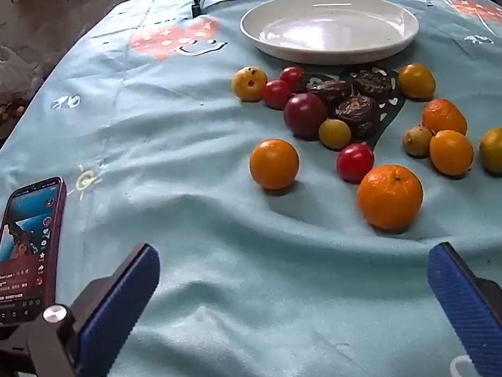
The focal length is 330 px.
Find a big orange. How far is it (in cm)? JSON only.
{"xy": [388, 191], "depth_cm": 20.7}
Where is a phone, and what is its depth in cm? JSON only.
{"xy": [30, 259], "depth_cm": 20.0}
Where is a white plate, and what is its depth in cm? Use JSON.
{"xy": [323, 26], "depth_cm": 48.6}
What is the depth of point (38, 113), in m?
0.359
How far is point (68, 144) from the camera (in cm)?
31.5
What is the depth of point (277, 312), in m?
0.182
